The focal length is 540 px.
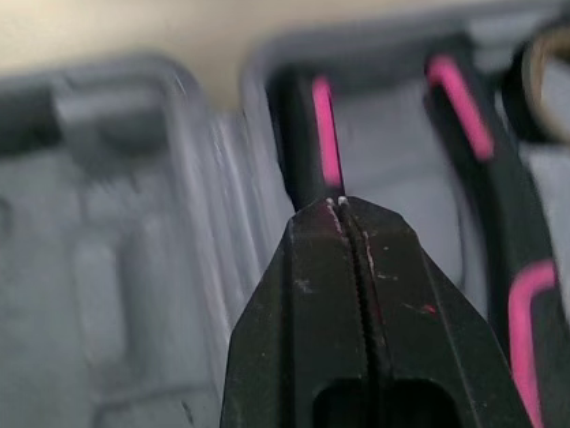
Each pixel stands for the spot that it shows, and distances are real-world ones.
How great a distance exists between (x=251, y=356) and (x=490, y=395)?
0.03 metres

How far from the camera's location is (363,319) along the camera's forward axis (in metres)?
0.06

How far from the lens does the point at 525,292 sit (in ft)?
0.38

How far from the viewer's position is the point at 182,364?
116mm

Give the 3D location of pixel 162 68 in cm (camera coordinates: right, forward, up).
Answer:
(-2.9, 12.6, 3.5)

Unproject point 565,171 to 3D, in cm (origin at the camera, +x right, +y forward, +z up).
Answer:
(6.9, 13.0, 1.1)

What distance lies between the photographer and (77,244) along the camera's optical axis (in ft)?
0.41

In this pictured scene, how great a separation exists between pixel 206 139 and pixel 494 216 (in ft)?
0.23

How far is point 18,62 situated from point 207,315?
0.10m

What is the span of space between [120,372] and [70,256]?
2.9 cm

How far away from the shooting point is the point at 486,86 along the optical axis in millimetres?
133

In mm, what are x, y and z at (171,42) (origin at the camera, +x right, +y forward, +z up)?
(-33, 151, 49)

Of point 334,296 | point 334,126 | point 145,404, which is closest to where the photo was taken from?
point 334,296

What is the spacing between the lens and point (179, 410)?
11.3 cm

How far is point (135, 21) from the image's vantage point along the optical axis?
153 mm

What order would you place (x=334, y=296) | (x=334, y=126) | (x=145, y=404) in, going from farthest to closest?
(x=334, y=126) → (x=145, y=404) → (x=334, y=296)

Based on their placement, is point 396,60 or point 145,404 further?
point 396,60

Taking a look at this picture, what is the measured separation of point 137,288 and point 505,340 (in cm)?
8.1

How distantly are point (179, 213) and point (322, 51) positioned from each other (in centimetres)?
5.6

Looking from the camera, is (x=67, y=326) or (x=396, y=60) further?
(x=396, y=60)

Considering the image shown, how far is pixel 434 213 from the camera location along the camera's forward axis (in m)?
0.13

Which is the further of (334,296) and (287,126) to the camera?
(287,126)

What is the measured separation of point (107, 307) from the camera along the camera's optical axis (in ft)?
0.40
